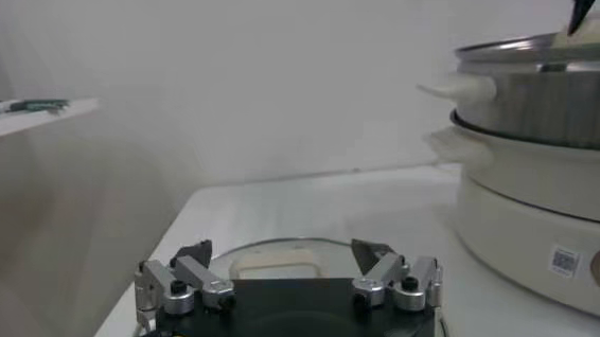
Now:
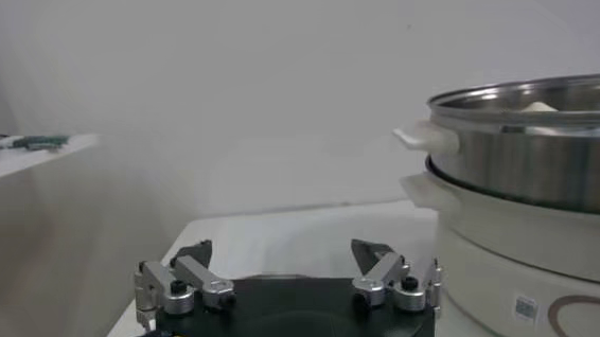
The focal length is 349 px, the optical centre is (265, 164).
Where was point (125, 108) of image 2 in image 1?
[126, 73]
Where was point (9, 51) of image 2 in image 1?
[1, 12]
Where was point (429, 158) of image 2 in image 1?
[455, 112]
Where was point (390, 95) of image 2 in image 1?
[404, 57]
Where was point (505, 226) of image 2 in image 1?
[543, 174]
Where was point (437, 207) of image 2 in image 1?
[465, 160]
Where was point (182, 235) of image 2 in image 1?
[187, 206]
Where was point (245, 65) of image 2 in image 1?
[252, 25]
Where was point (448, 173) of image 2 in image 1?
[477, 124]
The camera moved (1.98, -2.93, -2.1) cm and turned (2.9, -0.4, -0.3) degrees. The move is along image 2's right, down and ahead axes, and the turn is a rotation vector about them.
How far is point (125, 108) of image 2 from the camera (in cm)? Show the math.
Match in image 1: (126, 73)
Lens distortion: small
Corrected for the turn = (126, 73) rotated by (-2.9, 0.4, 0.3) degrees = (131, 91)
Parallax in y = 91 - 108 = -17 px
Pixels from centre = 91 - 164 = -73 px
Depth = (focal length * move down - pixels from centre * move ahead) / parallax = (349 * (-2.93) - (-73) * (-2.1)) / (-17) = (-1022.57 - 153.3) / (-17) = -1175.87 / (-17) = 69.2 cm
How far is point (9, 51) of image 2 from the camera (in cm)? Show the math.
Match in image 1: (1, 12)
Lens distortion: small
Corrected for the turn = (1, 12) rotated by (-2.9, 0.4, 0.3) degrees = (11, 32)
Parallax in y = 32 - 51 = -19 px
Pixels from centre = 32 - 164 = -132 px
Depth = (focal length * move down - pixels from centre * move ahead) / parallax = (349 * (-2.93) - (-132) * (-2.1)) / (-19) = (-1022.57 - 277.2) / (-19) = -1299.77 / (-19) = 68.4 cm
